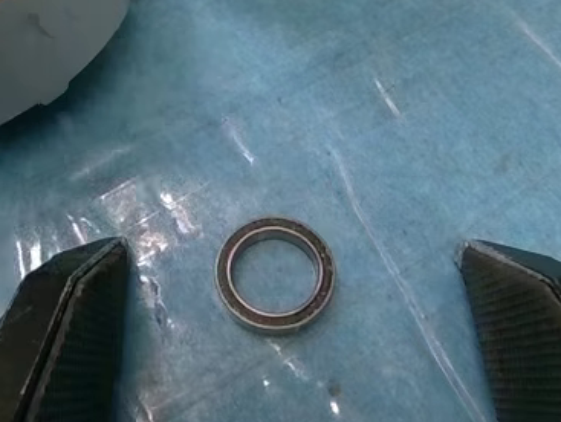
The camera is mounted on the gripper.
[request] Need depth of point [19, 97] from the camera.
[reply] ~98 millimeters
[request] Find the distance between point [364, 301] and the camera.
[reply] ~102 millimeters
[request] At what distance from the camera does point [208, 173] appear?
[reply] ~110 millimeters
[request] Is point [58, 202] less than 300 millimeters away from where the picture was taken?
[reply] yes
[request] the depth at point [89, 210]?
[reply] ~107 millimeters
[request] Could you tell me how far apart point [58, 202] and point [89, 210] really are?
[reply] ~6 millimeters
